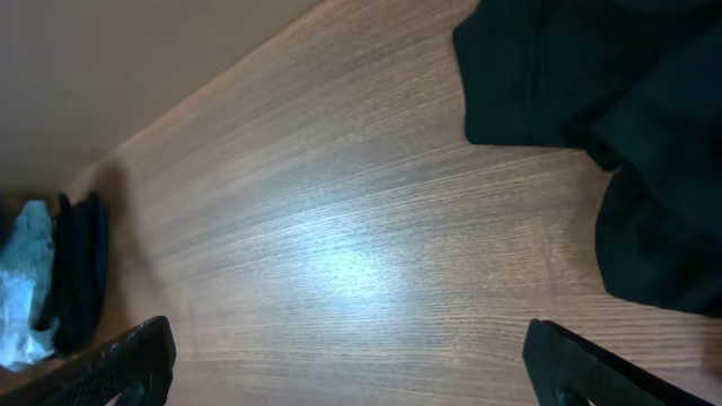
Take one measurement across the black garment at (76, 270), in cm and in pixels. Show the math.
Actual size: about 29.1 cm
Edge pixels: (62, 354), (91, 192)
Size in the image = sqrt((91 - 62)^2 + (354 - 192)^2) = 165 px
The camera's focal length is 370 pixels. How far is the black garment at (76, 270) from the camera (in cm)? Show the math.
Depth = focal length * actual size / size in the image = 370 * 29.1 / 165 = 65.3 cm
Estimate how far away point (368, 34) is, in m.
0.367
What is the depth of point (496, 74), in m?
0.271
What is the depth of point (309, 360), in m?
0.366
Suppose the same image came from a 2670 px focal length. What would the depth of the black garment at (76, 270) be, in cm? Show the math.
Depth = focal length * actual size / size in the image = 2670 * 29.1 / 165 = 470.9 cm
